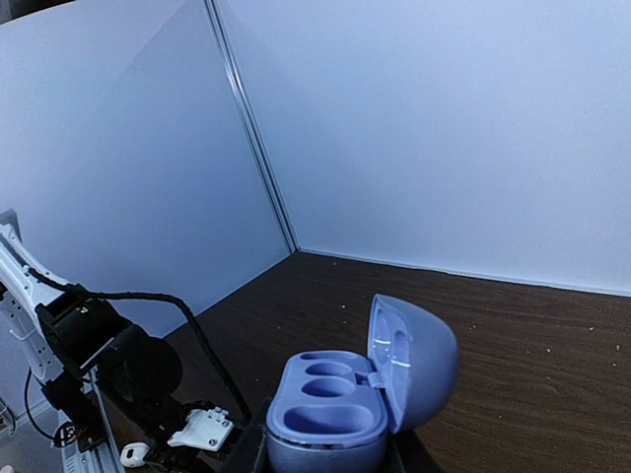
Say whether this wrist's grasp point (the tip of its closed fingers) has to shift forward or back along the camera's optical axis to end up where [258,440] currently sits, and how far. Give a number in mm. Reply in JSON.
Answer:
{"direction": "back", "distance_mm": 25}

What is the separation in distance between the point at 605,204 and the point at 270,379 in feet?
2.105

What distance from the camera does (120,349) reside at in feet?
0.796

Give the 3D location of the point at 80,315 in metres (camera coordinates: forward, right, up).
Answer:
(0.279, -0.250, -0.085)

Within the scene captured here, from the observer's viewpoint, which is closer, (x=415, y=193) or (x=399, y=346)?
(x=399, y=346)

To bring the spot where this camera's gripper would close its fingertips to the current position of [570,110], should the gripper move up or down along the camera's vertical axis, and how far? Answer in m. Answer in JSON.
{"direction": "up", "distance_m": 0.246}

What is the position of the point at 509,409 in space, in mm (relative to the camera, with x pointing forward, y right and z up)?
(336, 239, -222)

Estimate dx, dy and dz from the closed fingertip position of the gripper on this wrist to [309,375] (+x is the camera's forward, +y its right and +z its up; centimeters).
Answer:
(-0.4, -0.5, 1.5)

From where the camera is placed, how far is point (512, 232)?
56.0 centimetres

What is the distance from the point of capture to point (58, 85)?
1.931 ft

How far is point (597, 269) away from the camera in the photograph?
17.75 inches

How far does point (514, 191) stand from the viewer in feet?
1.727

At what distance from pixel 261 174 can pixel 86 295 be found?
2.532 feet

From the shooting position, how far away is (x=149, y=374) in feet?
0.824

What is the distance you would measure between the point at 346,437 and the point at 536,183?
580 mm

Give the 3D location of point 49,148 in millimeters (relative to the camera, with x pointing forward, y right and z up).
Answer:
(600, -648, 206)

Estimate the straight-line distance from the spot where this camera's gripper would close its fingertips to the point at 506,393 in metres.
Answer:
0.396

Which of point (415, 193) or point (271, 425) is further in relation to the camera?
point (415, 193)

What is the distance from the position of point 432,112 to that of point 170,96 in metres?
0.679

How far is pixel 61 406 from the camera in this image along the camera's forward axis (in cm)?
44.9

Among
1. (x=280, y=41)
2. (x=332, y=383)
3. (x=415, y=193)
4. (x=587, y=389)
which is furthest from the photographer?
(x=280, y=41)

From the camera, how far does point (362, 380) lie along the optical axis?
0.287 feet

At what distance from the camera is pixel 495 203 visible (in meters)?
0.562

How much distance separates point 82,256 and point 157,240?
21.0 cm

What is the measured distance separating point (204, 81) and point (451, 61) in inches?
27.07

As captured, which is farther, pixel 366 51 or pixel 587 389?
pixel 366 51

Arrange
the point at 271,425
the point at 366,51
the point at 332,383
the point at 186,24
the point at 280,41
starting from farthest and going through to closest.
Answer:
the point at 186,24 → the point at 280,41 → the point at 366,51 → the point at 332,383 → the point at 271,425
